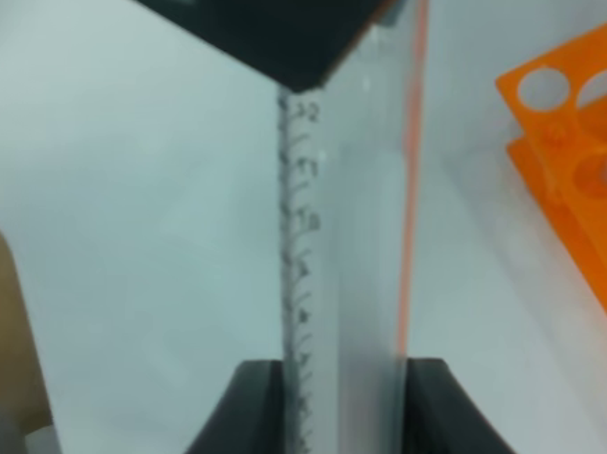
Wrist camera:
<question>Depth to the surface at 229,71, please. I need it in centimeters.</question>
<answer>38.8</answer>
<question>Which of the surface at 28,400 and the surface at 546,274 is at the greater distance from the camera?</question>
<answer>surface at 28,400</answer>
<question>In terms of depth, which comes first from the camera: the surface at 510,145 or the surface at 139,56?</question>
<answer>surface at 510,145</answer>
<question>Estimate the camera's range to the surface at 145,408. I need it in centimeters.</question>
<answer>34.3</answer>
<question>Tell me how far into the scene the surface at 81,451 sits, measured from the camera. I need it in centimeters.</question>
<answer>34.5</answer>
